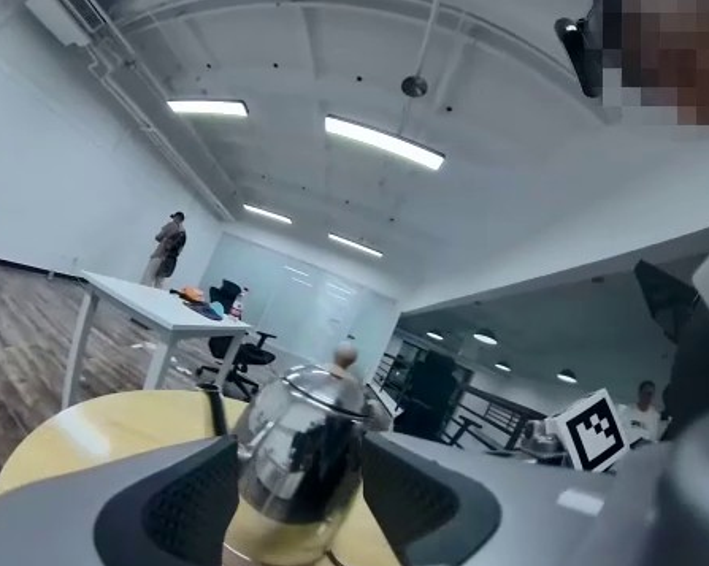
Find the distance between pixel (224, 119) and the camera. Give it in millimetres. I'd estimate 3613 mm.
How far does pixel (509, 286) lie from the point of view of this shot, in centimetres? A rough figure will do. Estimated at 263 cm.
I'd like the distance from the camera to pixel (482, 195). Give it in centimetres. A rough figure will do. Around 345 cm.
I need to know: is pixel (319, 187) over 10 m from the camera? no
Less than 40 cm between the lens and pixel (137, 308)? no
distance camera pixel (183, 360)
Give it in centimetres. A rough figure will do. I'd say 205 cm.
